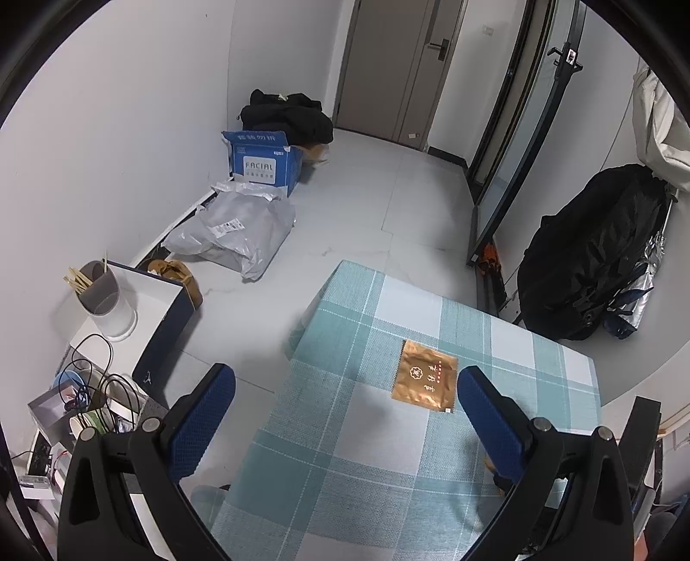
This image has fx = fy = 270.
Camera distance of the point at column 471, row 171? 68.6 in, roughly.
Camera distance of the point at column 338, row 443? 7.4 in, roughly.
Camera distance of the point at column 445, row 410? 8.6 in, roughly.
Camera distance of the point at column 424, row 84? 61.4 in, roughly.
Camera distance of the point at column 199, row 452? 2.7 in, roughly.
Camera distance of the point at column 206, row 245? 28.2 in, roughly.
